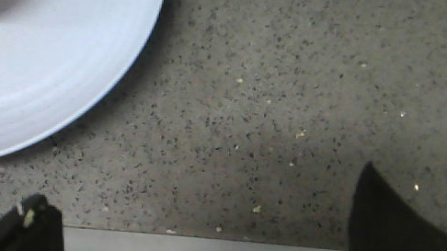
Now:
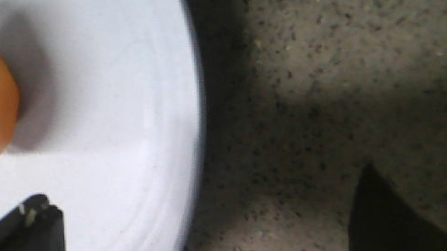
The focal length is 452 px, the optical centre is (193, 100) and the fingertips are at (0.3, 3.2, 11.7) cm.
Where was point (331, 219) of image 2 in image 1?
[208, 88]
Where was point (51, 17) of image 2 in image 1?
out of view
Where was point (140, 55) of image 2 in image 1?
out of view
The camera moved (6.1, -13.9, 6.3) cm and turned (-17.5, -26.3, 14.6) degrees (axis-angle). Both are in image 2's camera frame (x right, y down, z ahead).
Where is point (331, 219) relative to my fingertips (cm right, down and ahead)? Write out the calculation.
Match in image 1: (208, 88)
Lens distortion: small
Without the rotation = (208, 88) rotated by (17.5, 26.3, -14.6) degrees = (418, -103)
Shift in y = -103 - 219 = -322 px
Pixels from centre = -103 - 100 = -203 px
Depth = (focal length · move down - pixels from centre · move ahead) / shift = (452 · (-13.9) - (-203) · 6.3) / (-322) = (-6282.8 - (-1278.9)) / (-322) = -5003.9 / (-322) = 15.5 cm
Right of the camera = (x - centre x) · depth / focal length = (331 - 193) · 15.5 / 452 = 4.7 cm
Down from the camera = (y - centre y) · depth / focal length = (219 - 100) · 15.5 / 452 = 4.1 cm
Offset = (right, down, depth) - fingertips = (4.7, 4.1, 15.5) - (0.3, 3.2, 11.7) = (4.4, 0.9, 3.8) cm
Between the fingers? no
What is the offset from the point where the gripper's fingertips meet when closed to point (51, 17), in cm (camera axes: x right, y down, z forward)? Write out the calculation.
Match in image 1: out of view, so can't triangulate
Depth by eye ≈ 20.7 cm
Right of the camera = (x - centre x) · depth / focal length = (51 - 193) · 20.7 / 452 = -6.5 cm
Down from the camera = (y - centre y) · depth / focal length = (17 - 100) · 20.7 / 452 = -3.8 cm
Offset = (right, down, depth) - fingertips = (-6.5, -3.8, 20.7) - (0.3, 3.2, 11.7) = (-6.8, -7.0, 9.0) cm
Between the fingers? no
